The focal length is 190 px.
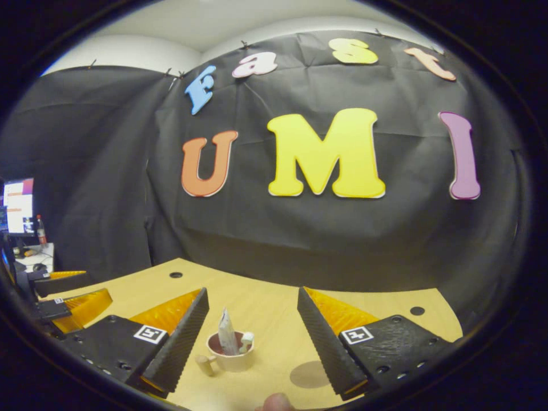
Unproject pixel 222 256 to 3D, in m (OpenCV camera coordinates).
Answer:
(-0.192, 0.219, 0.654)

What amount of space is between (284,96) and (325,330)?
28.14 inches

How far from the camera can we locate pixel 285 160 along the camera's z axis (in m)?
0.556

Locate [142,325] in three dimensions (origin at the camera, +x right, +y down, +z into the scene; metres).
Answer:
(-0.068, 0.073, 0.057)

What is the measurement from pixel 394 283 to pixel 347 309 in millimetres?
499

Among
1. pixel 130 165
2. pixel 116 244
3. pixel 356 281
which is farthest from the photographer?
pixel 130 165

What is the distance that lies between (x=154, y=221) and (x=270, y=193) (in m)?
0.734

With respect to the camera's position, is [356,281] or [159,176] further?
[159,176]

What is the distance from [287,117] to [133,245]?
1021 millimetres

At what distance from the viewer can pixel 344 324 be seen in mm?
80

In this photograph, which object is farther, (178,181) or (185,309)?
(178,181)

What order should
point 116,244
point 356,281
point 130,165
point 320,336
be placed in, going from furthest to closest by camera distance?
point 130,165 > point 116,244 > point 356,281 > point 320,336

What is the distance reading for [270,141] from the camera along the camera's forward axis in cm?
58.3

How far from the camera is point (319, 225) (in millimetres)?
507

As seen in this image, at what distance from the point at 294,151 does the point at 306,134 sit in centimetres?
7.6

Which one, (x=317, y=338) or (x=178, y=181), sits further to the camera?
(x=178, y=181)

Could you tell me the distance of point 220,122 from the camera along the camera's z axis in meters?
0.691

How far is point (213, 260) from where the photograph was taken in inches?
26.78

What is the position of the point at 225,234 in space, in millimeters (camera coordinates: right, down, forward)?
(-172, 118, 634)

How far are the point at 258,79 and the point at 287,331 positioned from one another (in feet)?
3.255

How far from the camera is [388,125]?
40.7cm

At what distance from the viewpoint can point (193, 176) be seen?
2.394 ft

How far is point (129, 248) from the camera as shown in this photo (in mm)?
737
